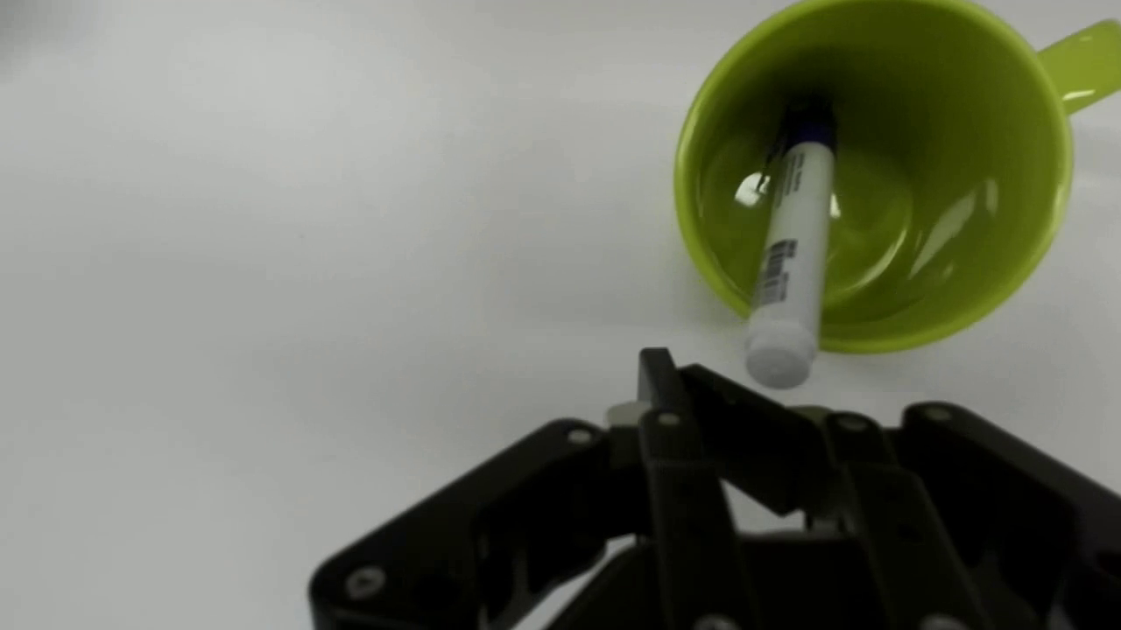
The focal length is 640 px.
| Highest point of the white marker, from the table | 0.117m |
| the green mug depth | 0.193m |
